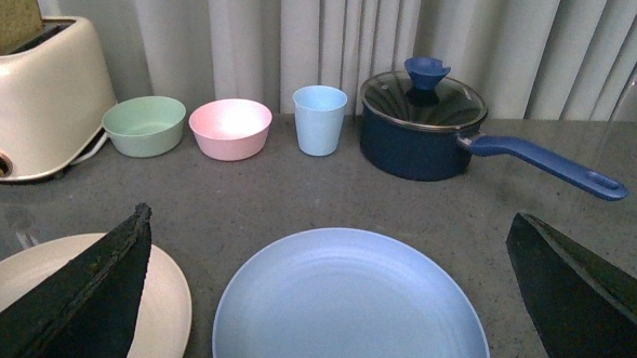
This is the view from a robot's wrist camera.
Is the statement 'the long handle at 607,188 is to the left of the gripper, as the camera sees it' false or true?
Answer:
false
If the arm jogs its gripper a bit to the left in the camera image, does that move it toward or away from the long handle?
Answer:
away from
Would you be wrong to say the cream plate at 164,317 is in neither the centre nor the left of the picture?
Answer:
yes
